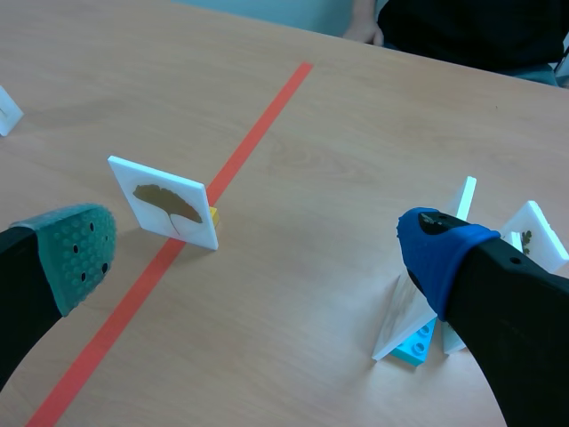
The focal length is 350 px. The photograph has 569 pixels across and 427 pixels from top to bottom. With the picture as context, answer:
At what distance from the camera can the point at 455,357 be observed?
30.4 cm

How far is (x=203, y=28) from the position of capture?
61.2cm

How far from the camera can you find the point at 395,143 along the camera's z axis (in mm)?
452

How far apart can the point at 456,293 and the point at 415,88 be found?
0.498 m

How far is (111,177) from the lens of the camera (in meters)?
0.419

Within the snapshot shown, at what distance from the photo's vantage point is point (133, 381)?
0.954 feet

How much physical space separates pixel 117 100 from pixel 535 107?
1.985 feet

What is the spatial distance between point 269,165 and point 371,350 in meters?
0.237

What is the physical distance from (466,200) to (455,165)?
0.835 feet

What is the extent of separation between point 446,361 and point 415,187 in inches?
7.68

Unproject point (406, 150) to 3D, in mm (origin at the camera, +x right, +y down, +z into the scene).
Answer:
(150, -78, 446)

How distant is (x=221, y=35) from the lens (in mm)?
600

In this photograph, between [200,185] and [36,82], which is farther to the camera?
[36,82]

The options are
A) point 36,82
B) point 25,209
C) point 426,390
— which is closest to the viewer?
point 426,390

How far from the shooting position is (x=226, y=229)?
1.238 feet

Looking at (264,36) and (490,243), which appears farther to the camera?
(264,36)

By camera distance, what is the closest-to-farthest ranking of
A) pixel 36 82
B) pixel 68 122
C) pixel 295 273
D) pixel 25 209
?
pixel 295 273
pixel 25 209
pixel 68 122
pixel 36 82

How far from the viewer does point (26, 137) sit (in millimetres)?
460

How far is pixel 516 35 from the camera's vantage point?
681 mm

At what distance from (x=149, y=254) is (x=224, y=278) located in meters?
0.084

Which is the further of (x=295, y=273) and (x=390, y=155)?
(x=390, y=155)

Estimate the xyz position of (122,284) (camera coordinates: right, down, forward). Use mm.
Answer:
(-165, 71, 340)

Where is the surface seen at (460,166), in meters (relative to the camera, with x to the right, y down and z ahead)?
(0.212, -0.056, 0.431)
